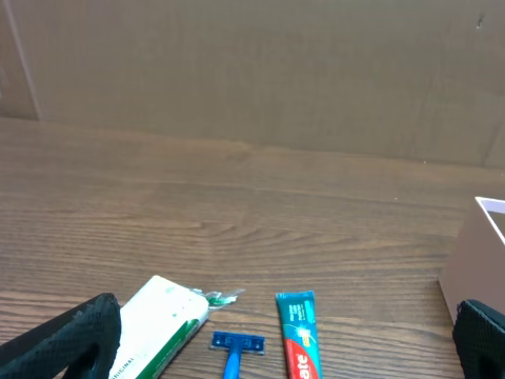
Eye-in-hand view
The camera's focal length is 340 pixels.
Question: Should the robot move its gripper left or right to line up with the blue razor @ (237, 342)?
Answer: left

Question: Does forward motion of 9.1 inches put the gripper's fingertips on the near side of the point level with the blue razor @ (237, 342)? Reply YES or NO.
Answer: NO

Question: Along the camera's axes, how far is it from the toothpaste tube @ (295, 303) to the blue razor @ (237, 342) in each of left/right, up/down and forward/back? (in inches) A rough figure will do.
Answer: 2 inches to the left, 1 inch down, 2 inches back

